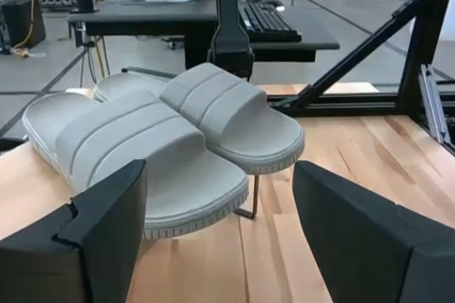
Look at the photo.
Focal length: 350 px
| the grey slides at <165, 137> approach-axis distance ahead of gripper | 14 cm |
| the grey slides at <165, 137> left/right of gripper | left |
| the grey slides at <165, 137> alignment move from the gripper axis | left 3 cm / down 5 cm |
